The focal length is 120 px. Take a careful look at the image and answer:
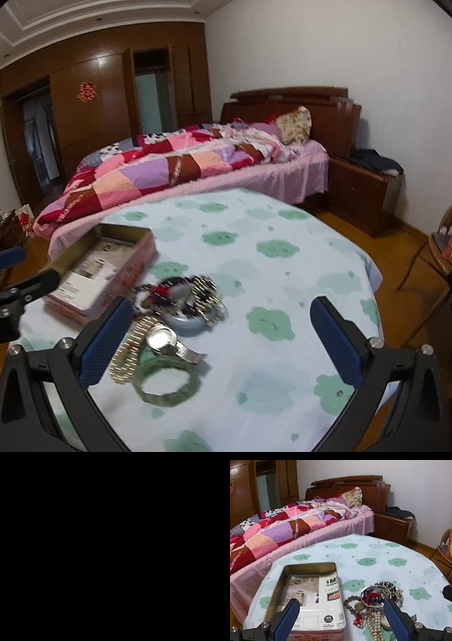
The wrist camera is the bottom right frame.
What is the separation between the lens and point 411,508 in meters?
1.572

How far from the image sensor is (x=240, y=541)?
857 millimetres

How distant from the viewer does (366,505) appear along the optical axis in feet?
5.874

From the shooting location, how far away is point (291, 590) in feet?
0.946

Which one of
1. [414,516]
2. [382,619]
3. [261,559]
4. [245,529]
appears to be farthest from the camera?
[414,516]

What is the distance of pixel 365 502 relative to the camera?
1812mm

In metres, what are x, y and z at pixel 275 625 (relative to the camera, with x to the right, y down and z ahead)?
(-0.045, 0.049, 0.061)

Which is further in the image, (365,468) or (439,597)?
(365,468)

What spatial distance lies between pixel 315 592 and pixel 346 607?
9.1 centimetres

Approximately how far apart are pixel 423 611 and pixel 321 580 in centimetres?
28.2

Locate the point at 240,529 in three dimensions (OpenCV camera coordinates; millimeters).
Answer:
(-1355, -340, 1218)

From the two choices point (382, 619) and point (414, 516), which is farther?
point (414, 516)

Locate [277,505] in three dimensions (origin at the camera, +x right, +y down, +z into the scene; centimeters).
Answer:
(-178.0, -133.2, 296.7)

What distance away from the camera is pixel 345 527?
1312mm

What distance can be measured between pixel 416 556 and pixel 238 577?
1.007 m

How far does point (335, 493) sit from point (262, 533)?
1715 millimetres

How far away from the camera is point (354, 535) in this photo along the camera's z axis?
569mm

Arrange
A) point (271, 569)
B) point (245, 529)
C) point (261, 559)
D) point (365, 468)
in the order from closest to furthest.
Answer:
1. point (271, 569)
2. point (261, 559)
3. point (245, 529)
4. point (365, 468)

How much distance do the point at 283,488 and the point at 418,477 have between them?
10.435ft

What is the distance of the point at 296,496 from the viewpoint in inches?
128.63

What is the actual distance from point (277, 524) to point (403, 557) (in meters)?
1.038

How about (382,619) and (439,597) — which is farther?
(439,597)

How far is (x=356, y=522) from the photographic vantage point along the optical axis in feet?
4.725
